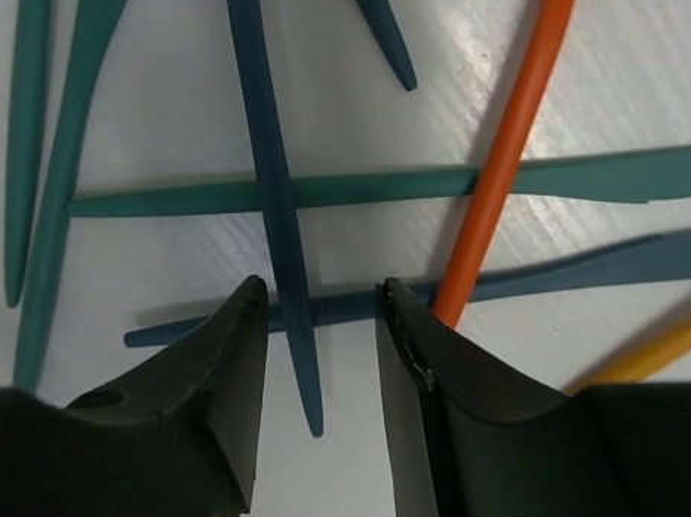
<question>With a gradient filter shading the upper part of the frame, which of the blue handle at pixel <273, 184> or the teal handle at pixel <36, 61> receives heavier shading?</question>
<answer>the teal handle</answer>
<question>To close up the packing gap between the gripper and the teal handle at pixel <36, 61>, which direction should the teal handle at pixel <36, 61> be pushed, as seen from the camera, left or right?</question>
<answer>right</answer>
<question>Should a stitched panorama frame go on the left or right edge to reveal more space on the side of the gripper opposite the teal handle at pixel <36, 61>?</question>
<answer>right</answer>
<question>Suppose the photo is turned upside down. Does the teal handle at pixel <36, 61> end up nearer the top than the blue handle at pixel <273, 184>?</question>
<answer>no</answer>
